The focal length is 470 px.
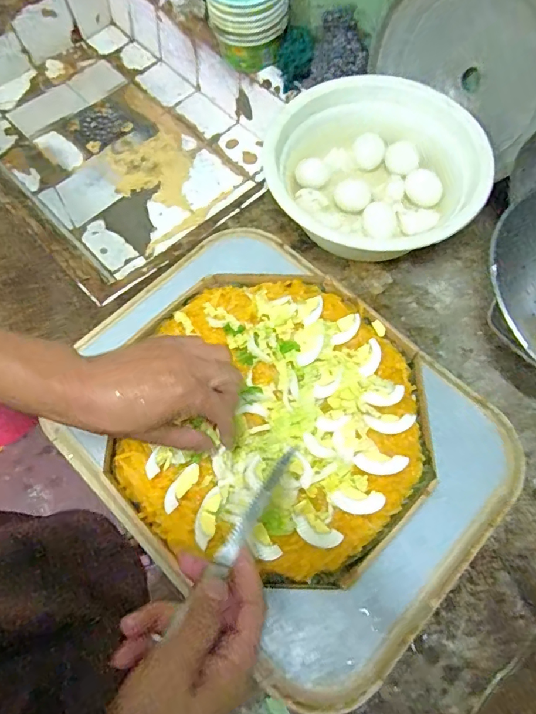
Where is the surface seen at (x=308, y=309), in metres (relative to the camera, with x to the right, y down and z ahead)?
(0.042, -0.049, 0.487)

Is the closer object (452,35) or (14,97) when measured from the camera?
(452,35)

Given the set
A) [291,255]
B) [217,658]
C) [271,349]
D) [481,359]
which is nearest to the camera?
[217,658]

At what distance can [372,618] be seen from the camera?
1.360ft

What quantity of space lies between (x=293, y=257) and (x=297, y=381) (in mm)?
192

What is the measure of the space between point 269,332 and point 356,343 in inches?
3.52

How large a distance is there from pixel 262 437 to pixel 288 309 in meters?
0.135

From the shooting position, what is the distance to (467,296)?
0.560 metres

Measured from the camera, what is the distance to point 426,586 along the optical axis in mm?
422

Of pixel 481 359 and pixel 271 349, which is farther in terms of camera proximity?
pixel 481 359

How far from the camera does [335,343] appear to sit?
476 millimetres

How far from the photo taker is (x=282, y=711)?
1045 millimetres

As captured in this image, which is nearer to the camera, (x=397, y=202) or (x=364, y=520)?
(x=364, y=520)

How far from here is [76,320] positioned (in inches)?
22.12

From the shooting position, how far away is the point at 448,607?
0.435m

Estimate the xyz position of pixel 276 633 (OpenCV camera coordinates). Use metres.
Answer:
(0.007, 0.242, 0.408)

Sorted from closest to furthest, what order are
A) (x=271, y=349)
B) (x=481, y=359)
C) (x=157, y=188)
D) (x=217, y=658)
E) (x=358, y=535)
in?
(x=217, y=658) < (x=358, y=535) < (x=271, y=349) < (x=481, y=359) < (x=157, y=188)

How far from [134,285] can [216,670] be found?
16.66 inches

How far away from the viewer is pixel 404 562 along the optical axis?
43.2 cm

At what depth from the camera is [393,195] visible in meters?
0.572

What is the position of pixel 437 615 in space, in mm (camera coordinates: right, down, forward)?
(156, 239, 432)

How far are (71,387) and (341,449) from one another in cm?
24.0

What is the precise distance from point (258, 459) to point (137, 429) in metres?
0.128
